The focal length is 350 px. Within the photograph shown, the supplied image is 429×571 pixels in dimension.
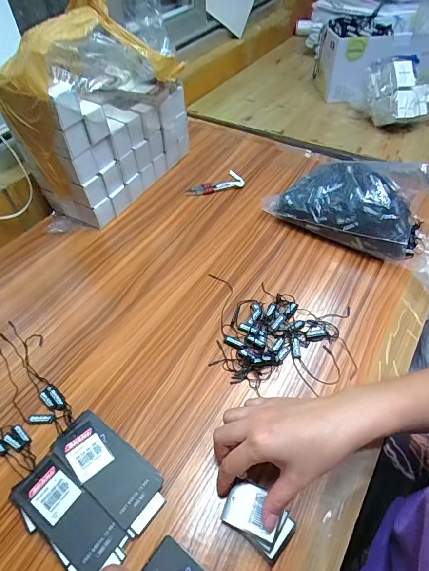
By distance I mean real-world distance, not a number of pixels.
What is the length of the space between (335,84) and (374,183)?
1.468 ft

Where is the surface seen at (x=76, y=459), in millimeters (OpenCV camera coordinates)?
(-139, 175, 348)

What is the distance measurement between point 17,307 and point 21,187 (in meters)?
0.22

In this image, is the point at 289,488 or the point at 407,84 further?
the point at 407,84

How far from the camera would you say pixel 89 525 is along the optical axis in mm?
321

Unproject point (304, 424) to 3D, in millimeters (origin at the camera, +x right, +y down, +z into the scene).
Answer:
(77, 119, 295)

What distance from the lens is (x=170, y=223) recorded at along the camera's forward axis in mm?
602

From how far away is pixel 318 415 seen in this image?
30.0 cm

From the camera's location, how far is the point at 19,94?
44.5 centimetres

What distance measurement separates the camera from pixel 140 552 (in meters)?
0.31

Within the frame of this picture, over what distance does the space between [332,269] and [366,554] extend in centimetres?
35.0

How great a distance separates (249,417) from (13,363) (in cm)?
30.9

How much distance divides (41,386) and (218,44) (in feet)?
2.97

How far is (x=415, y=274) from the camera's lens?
1.621ft

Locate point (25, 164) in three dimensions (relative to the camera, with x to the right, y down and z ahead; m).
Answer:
(-0.308, -0.198, 0.567)

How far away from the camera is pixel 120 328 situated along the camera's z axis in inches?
18.44

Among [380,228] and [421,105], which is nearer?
[380,228]

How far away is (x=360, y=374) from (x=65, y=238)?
0.49 meters

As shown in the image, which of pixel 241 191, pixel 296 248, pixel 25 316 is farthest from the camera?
pixel 241 191

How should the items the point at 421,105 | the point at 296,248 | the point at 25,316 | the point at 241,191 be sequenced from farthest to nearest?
the point at 421,105, the point at 241,191, the point at 296,248, the point at 25,316

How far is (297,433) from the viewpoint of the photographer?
0.29 metres

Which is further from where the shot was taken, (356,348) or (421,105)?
(421,105)

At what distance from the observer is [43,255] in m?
0.55
